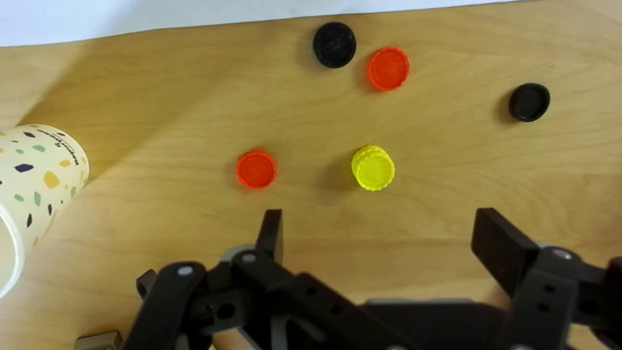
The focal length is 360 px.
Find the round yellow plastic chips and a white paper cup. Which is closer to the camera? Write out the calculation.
Round yellow plastic chips: pixel (373, 168), depth ≈ 29.0 cm
White paper cup: pixel (46, 170), depth ≈ 22.1 cm
Comparison: 22.1 < 29.0
Closer to the camera: white paper cup
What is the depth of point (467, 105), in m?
0.29
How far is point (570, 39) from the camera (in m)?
0.28
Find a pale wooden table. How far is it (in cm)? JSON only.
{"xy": [461, 160], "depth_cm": 31.4}
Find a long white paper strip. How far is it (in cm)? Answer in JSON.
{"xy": [146, 14], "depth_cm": 24.5}
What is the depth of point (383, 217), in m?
0.33
